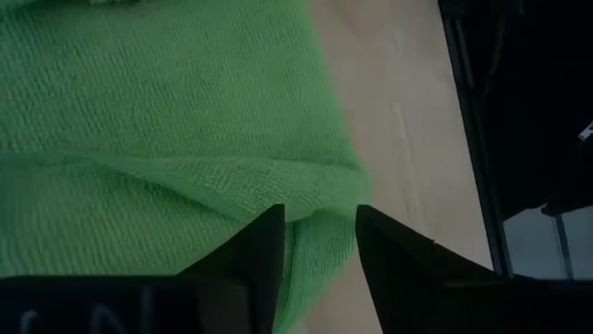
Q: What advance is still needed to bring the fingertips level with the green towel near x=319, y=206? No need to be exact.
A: ~4cm
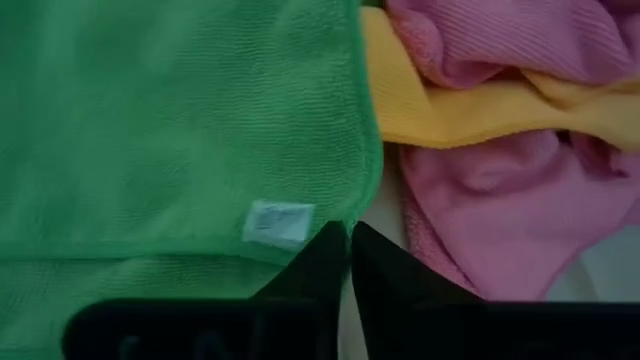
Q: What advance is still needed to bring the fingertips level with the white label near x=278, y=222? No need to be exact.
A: ~1cm
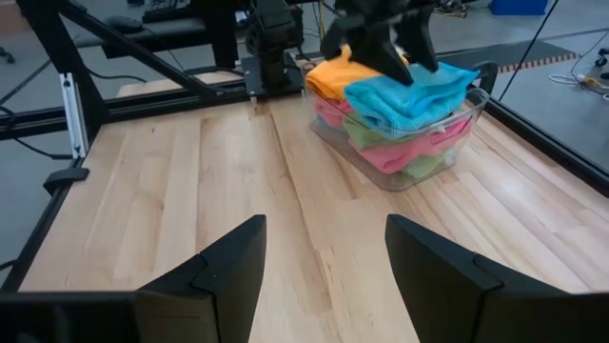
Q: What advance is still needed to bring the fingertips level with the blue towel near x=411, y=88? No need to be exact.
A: ~33cm
